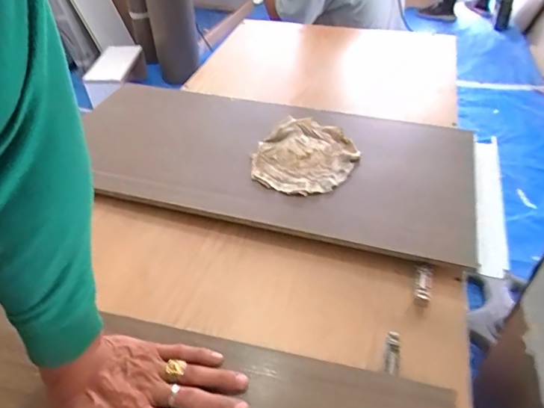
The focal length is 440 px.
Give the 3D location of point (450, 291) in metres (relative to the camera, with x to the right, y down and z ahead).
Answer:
(0.232, 0.113, 0.564)

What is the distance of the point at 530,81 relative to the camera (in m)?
2.211

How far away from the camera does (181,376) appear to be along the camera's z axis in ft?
1.449

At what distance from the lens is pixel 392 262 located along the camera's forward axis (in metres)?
0.585

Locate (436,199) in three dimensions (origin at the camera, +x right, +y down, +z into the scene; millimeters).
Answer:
(247, -6, 652)

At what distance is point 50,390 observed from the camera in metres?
0.419

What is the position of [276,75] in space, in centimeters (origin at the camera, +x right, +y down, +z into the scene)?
(1.5, -39.7, 134.9)

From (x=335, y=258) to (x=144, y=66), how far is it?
1.999 m

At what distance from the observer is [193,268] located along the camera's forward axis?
64.6cm

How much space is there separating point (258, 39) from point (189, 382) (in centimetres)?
126.0

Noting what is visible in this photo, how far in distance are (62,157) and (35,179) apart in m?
0.023

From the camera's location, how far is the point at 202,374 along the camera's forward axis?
0.447 m

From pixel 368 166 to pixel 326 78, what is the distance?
1.884 ft

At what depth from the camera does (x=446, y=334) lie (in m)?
0.535

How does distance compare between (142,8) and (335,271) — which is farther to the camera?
(142,8)

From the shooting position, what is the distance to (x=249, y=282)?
62.5 cm

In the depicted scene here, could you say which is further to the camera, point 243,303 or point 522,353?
point 243,303

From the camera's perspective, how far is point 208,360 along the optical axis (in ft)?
1.527

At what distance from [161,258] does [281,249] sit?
0.606 feet

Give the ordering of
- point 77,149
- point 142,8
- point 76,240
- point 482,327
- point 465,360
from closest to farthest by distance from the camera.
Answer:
point 77,149, point 76,240, point 465,360, point 482,327, point 142,8

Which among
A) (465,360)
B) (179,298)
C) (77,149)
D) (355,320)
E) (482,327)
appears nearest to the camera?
(77,149)

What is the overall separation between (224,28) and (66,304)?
2.623 m

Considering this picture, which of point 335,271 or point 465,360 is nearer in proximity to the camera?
point 465,360
